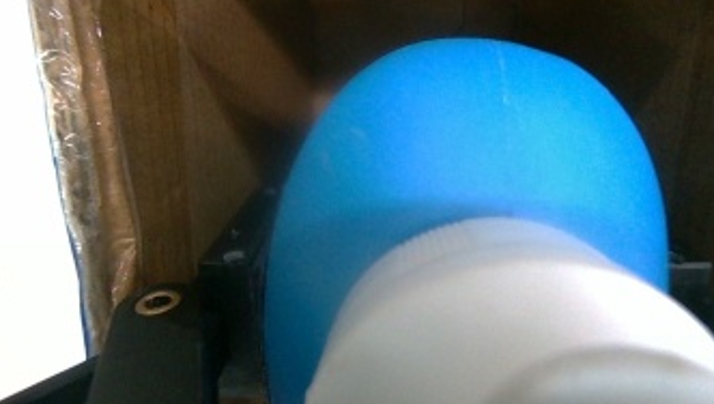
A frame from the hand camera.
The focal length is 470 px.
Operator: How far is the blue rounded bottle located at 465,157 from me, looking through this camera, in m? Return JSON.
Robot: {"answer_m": 0.074}
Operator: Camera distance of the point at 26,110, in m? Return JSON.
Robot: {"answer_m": 0.232}
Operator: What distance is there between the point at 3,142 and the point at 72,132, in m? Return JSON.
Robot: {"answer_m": 0.204}
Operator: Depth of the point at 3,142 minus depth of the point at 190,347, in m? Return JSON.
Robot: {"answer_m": 0.163}
